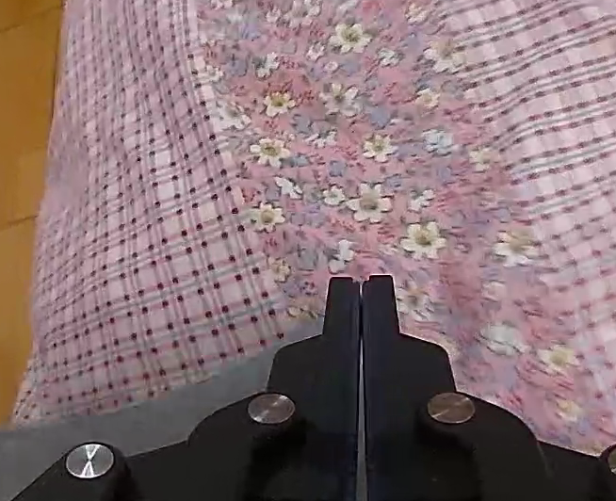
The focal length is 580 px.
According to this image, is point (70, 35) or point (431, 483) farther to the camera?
point (70, 35)

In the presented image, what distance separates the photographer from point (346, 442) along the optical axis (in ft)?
0.249

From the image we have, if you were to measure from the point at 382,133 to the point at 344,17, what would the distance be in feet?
0.133

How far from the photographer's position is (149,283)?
0.165 meters

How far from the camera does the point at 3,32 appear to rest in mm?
1090

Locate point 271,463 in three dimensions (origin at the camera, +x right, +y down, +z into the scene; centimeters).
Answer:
(-0.5, 2.9, 7.4)

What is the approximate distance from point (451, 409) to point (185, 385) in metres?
0.085

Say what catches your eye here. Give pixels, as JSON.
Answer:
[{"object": "pants", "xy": [137, 440]}]

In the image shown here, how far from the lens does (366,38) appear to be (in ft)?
0.554

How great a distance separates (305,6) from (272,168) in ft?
0.182

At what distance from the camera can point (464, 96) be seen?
0.532 ft

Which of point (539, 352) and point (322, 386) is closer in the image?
point (322, 386)

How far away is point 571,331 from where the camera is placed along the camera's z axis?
133 mm

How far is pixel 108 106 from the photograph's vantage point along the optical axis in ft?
0.659

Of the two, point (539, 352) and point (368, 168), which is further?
point (368, 168)

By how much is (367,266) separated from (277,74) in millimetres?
65

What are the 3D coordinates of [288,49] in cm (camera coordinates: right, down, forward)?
(-0.7, -6.2, 17.2)

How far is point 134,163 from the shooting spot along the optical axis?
0.594 feet
